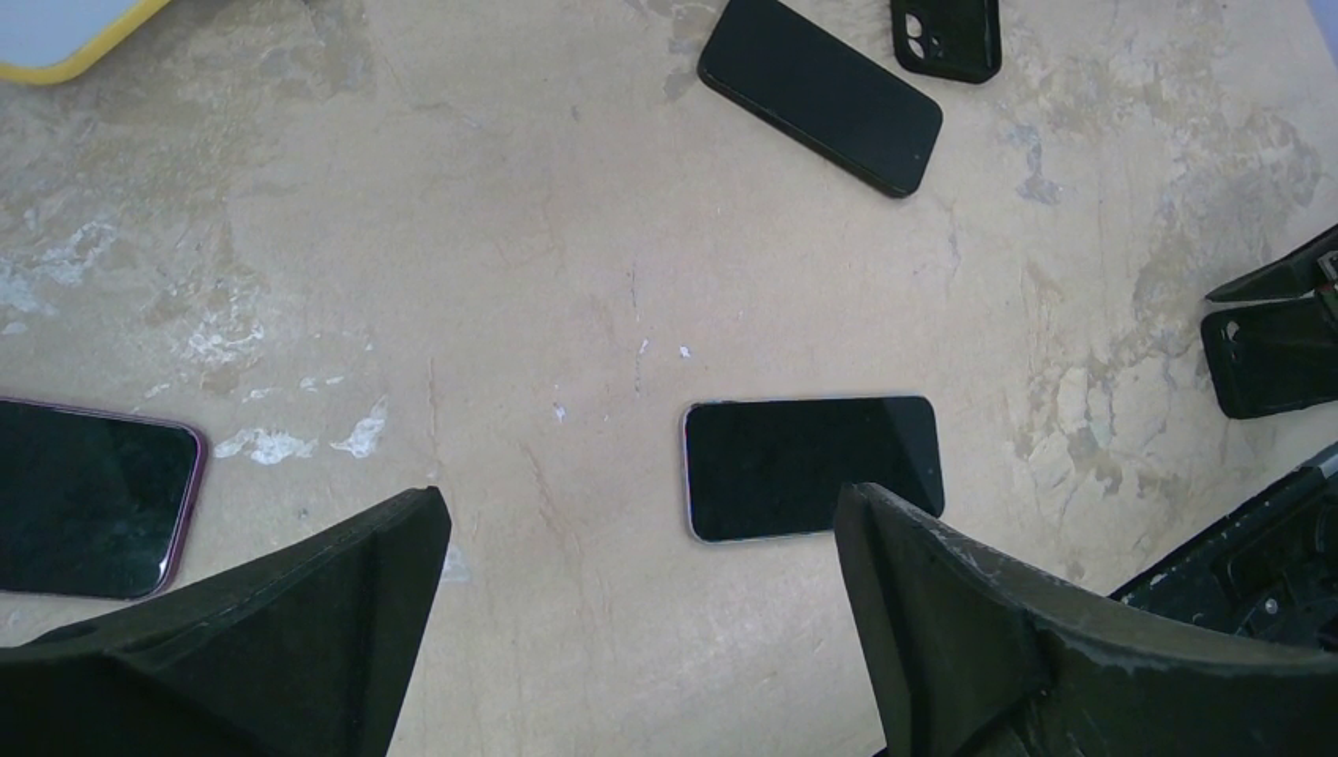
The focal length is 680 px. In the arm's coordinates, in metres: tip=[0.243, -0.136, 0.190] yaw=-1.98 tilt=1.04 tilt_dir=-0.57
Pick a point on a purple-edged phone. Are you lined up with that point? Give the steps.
Purple-edged phone: pixel (100, 469)
Spot straight below the gripper: (555, 507)
Error right in the picture ≈ -0.178 m
Error up in the picture ≈ 0.012 m
Picture right, in the arm's axes = (cos(yaw), sin(yaw)) = (cos(-1.98), sin(-1.98)) = (-0.398, -0.917)
Picture up, in the arm's axes = (-sin(yaw), cos(yaw)) = (0.917, -0.398)
Move = error right × picture right + error up × picture up = -0.178 × (-0.398, -0.917) + 0.012 × (0.917, -0.398) = (0.082, 0.158) m
Goal = tip + move = (0.243, -0.136) + (0.082, 0.158) = (0.325, 0.022) m
Distance to move = √(0.082² + 0.158²) = 0.178 m
Lined up (within 0.02 m)? 0.178 ≥ 0.02, so no
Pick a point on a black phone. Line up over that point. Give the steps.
Black phone: pixel (773, 453)
Spot straight below the gripper: (555, 507)
Error right in the picture ≈ 0.109 m
Error up in the picture ≈ 0.028 m
Picture right, in the arm's axes = (cos(yaw), sin(yaw)) = (cos(-1.98), sin(-1.98)) = (-0.398, -0.917)
Picture up, in the arm's axes = (-sin(yaw), cos(yaw)) = (0.917, -0.398)
Move = error right × picture right + error up × picture up = 0.109 × (-0.398, -0.917) + 0.028 × (0.917, -0.398) = (-0.018, -0.111) m
Goal = tip + move = (0.243, -0.136) + (-0.018, -0.111) = (0.225, -0.247) m
Distance to move = √((-0.018)² + (-0.111)²) = 0.112 m
Lined up already (within 0.02 m)? 0.112 ≥ 0.02, so no
